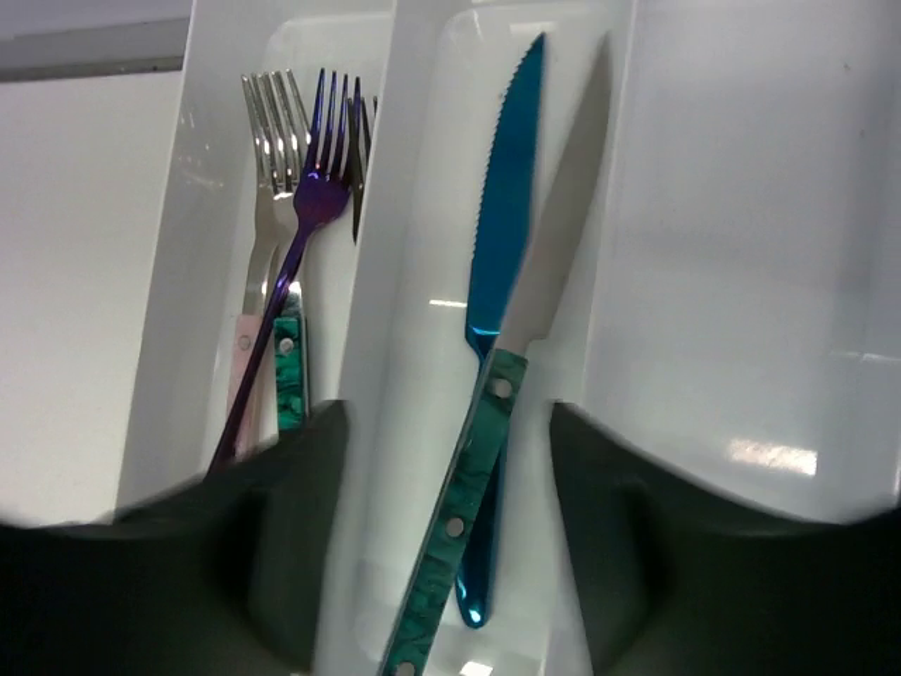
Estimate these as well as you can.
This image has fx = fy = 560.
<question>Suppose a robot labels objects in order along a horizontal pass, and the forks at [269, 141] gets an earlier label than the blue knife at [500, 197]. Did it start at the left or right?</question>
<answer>left</answer>
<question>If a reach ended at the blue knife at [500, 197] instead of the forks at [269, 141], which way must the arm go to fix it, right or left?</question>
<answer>left</answer>
